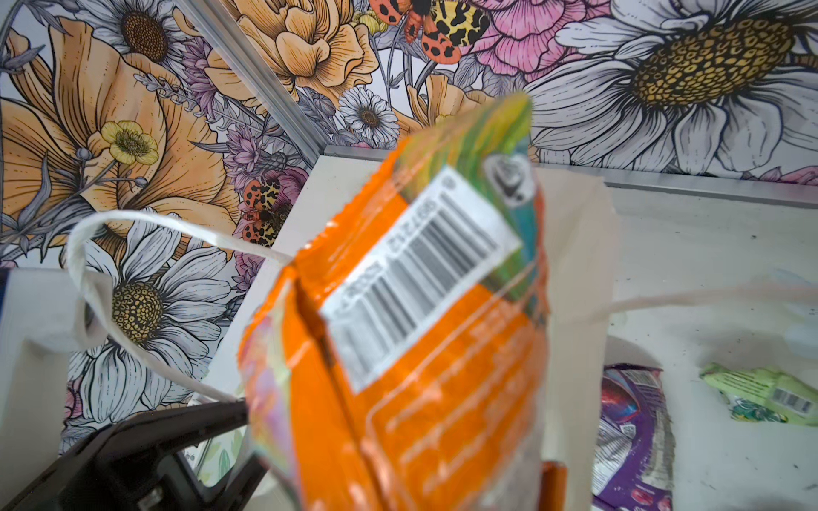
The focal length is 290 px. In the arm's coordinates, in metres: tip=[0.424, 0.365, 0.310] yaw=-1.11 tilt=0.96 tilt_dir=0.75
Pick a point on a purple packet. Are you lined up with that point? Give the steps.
Purple packet: pixel (632, 485)
Going straight down, the gripper lands at: (490, 418)
Offset right in the image ≈ 0.116 m
Offset up in the image ≈ -0.049 m
Image right, in the arm's axes = (cos(yaw), sin(yaw)) = (cos(-1.11), sin(-1.11)) = (0.445, -0.896)
Image up, in the arm's axes = (-sin(yaw), cos(yaw)) = (0.896, 0.445)
Move = offset right × image right + offset up × image up = 0.116 × (0.445, -0.896) + (-0.049) × (0.896, 0.445) = (0.008, -0.126) m
New position = tip + move = (0.424, 0.365) + (0.008, -0.126) = (0.432, 0.239) m
Length of the move = √(0.008² + (-0.126)²) = 0.126 m
Lined up (within 0.02 m)? 0.126 ≥ 0.02, so no
